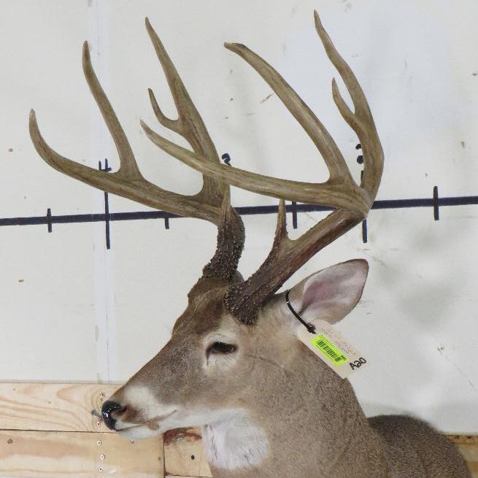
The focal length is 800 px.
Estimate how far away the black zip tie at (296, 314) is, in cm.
179.3
